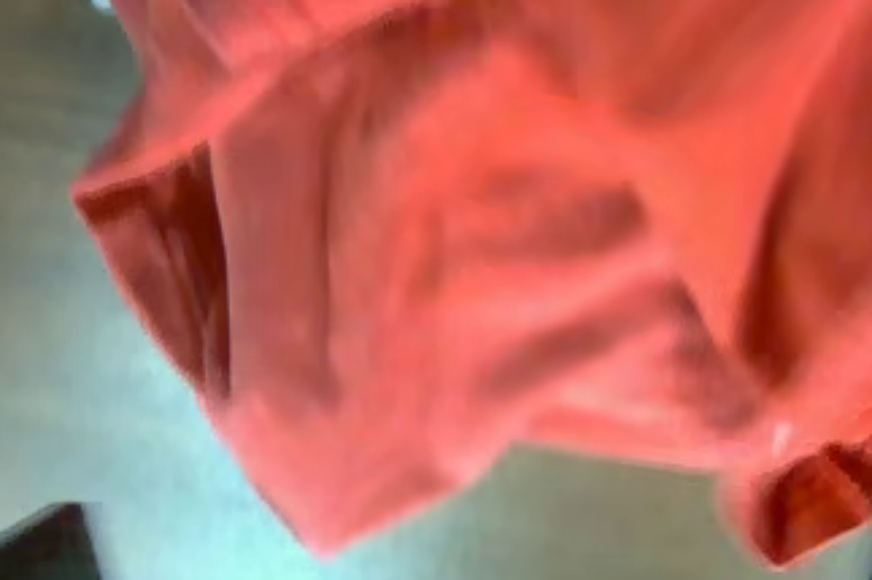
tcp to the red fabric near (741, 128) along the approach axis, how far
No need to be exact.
Estimated 7cm.
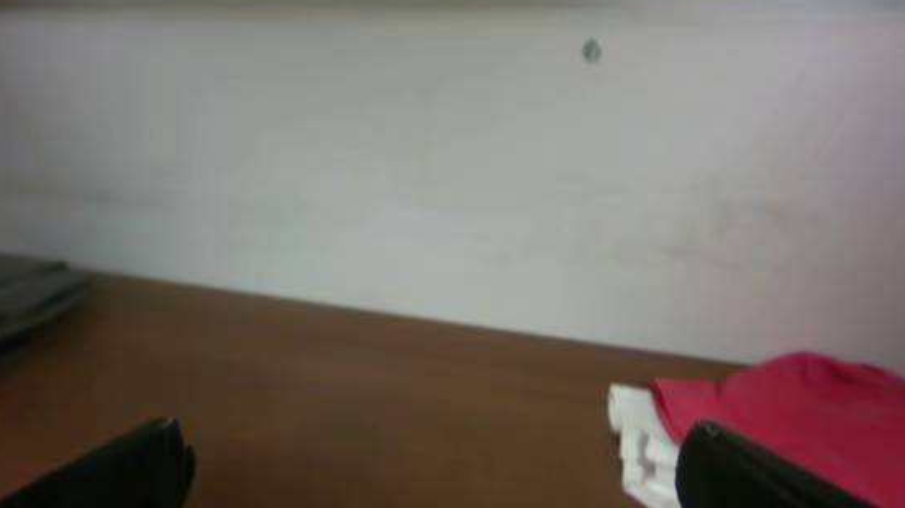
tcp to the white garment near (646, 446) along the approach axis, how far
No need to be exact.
Estimated 29cm.
